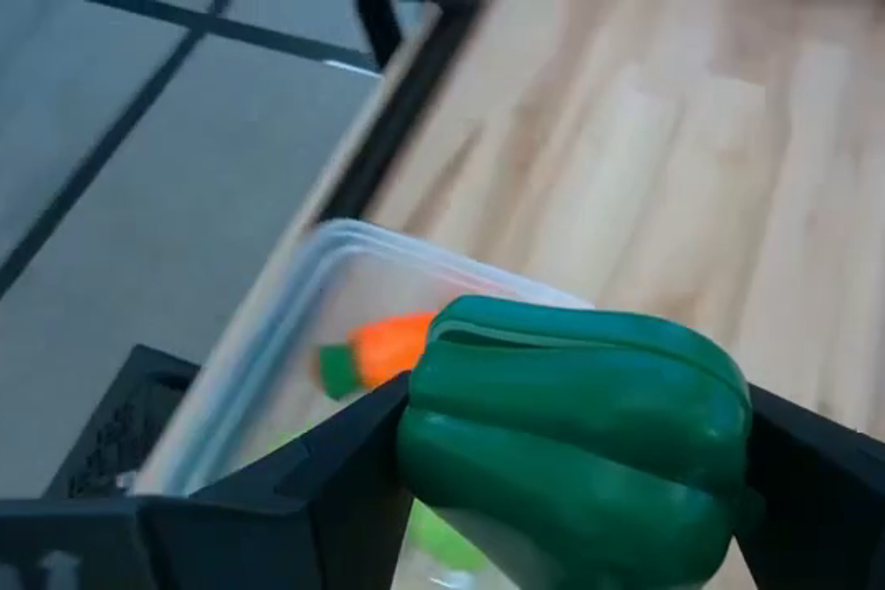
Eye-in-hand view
the carrot at column 389, row 344 distance along gripper axis - 15.5 centimeters
the carrot at column 389, row 344 L/R - left
fingertips to the dark green toy pepper at column 569, row 435 - 3.3 centimeters
